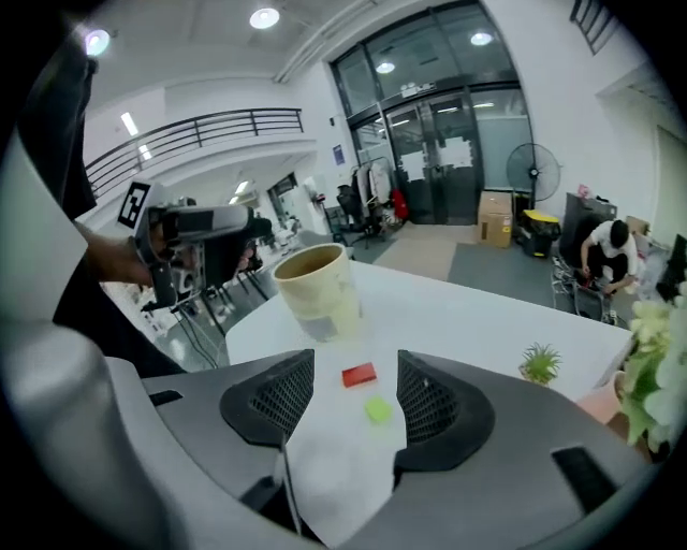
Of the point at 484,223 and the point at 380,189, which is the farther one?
the point at 380,189

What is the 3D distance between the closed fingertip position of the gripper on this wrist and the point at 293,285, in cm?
21.9

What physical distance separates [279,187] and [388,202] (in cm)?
409.6

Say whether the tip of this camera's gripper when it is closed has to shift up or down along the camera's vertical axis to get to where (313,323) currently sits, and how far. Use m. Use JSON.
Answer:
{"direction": "down", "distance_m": 0.058}

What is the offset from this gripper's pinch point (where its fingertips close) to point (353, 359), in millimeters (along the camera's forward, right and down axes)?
(219, 10, 131)

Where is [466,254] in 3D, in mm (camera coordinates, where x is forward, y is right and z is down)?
(1900, 1524, -266)

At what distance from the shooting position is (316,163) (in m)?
3.90

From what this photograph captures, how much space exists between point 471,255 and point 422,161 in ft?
6.79

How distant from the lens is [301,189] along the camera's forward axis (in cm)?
432.6

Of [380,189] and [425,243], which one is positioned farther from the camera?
[380,189]

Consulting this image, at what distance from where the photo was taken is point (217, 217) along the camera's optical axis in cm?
12.5

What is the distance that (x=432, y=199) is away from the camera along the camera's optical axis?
113.98 inches

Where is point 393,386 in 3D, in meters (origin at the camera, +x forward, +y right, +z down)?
(0.253, 0.074, 0.202)

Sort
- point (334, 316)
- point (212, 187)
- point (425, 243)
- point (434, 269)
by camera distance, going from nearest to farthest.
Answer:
1. point (334, 316)
2. point (434, 269)
3. point (425, 243)
4. point (212, 187)

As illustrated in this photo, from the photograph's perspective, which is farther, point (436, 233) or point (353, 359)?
point (436, 233)

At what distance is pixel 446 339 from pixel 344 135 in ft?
13.90

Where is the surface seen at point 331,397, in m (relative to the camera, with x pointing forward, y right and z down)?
(0.258, -0.040, 0.232)

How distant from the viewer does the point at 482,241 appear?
1963 mm

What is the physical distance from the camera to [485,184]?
6.839 ft

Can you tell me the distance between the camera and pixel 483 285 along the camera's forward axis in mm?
1365

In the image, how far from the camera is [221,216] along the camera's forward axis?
0.13 m

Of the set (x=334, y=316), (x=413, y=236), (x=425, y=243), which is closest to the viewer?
(x=334, y=316)

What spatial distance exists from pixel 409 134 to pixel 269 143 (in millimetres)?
2964

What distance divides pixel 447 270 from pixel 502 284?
0.63 meters

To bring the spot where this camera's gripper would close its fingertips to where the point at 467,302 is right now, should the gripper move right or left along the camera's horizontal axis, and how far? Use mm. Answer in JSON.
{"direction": "right", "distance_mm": 304}

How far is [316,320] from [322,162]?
463.6 cm

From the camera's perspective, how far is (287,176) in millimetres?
4790
